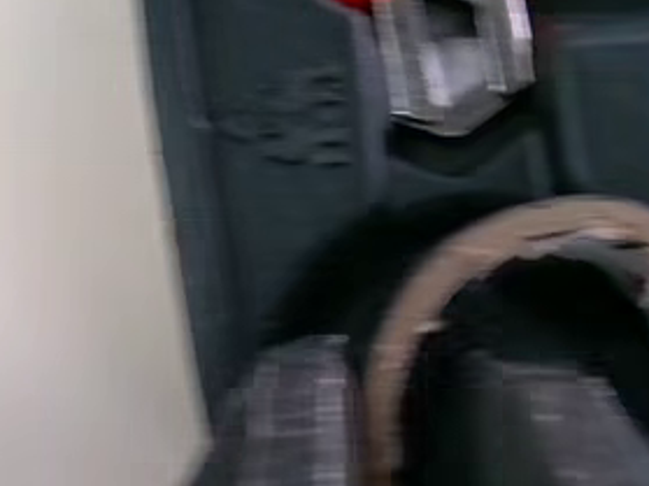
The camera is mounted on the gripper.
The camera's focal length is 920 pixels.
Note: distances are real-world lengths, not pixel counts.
Q1. Quick check: how far is the spot at (143, 3) from the spot at (478, 96)? Tell me briefly.
A1. 3.8cm

Q2. Please report the distance between the lens and the spot at (143, 3). Tell me briefly.
A2. Depth: 10.3cm.

Q3. Looking at this photo, what's the depth of the spot at (445, 229)? Answer in a sentence.
A3. It's 10.1cm away.

Q4. How far is the spot at (261, 5) from where the picture was taken? Answer in a sentence.
A4. Its depth is about 10.3cm.

